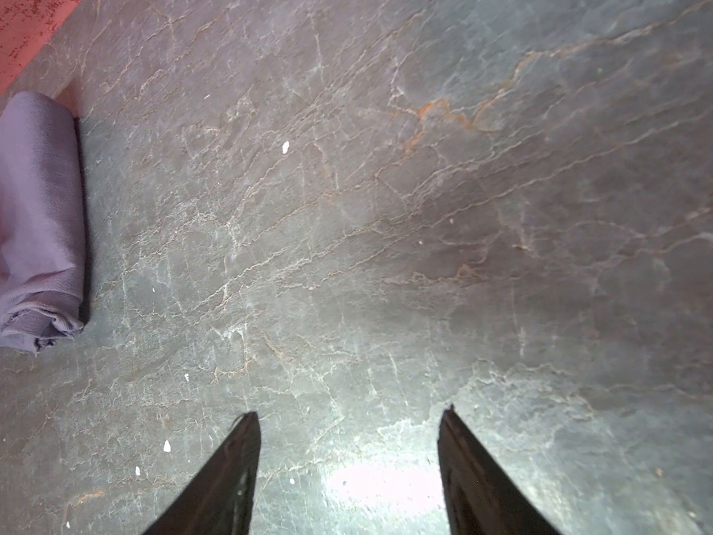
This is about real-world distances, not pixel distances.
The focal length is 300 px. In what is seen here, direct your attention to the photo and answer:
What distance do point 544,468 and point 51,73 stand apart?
63.2 cm

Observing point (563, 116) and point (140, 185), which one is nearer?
point (563, 116)

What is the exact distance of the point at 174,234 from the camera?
0.25 metres

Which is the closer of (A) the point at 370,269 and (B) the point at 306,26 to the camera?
(A) the point at 370,269

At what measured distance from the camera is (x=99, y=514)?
0.920 feet

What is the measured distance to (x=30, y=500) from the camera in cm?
34.4

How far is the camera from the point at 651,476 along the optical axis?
121mm

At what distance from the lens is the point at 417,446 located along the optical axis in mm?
158

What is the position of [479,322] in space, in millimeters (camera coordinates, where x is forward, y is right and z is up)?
(149, 59, -25)

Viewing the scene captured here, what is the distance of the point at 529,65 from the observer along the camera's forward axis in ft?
0.47

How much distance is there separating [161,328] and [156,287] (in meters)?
0.04

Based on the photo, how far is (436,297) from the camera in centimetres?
15.8

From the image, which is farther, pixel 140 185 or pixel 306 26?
pixel 140 185

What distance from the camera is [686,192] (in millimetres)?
120

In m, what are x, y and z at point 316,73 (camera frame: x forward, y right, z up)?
(0.197, -0.027, 0.121)

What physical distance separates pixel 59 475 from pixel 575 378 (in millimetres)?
485

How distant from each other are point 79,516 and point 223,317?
276 millimetres
